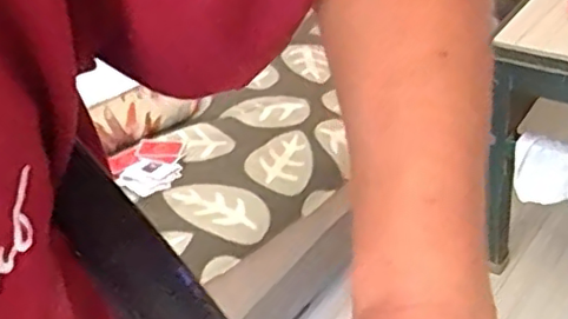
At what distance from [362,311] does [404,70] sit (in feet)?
0.277

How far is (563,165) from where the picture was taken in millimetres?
1214

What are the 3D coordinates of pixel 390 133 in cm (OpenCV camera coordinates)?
(3.7, -0.9, 23.6)

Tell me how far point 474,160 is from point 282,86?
139.8cm

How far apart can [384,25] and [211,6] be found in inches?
2.40

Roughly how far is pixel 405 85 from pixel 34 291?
13.3 cm

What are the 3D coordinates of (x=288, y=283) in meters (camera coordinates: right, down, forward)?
(0.010, 0.270, 1.509)

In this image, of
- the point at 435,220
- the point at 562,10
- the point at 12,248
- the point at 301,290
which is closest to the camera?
the point at 12,248

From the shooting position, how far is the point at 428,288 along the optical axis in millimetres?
214

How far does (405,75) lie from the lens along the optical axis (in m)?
0.240

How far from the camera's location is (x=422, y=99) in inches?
9.30

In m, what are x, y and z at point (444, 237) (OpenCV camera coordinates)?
(0.053, 0.025, 0.222)

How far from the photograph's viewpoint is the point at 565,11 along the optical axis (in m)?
1.272

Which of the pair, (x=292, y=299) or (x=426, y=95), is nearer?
(x=426, y=95)

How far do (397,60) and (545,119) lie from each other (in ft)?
5.394

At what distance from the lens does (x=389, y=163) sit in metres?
0.230

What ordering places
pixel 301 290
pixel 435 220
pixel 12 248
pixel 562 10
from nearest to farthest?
pixel 12 248
pixel 435 220
pixel 562 10
pixel 301 290

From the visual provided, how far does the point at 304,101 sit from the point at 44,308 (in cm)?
130.0

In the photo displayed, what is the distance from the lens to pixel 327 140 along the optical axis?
1.385 meters

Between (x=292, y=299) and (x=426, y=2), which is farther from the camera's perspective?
(x=292, y=299)

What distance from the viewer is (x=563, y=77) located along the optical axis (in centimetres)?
113.2

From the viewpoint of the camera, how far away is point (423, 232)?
222 mm

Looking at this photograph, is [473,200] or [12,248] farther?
[473,200]
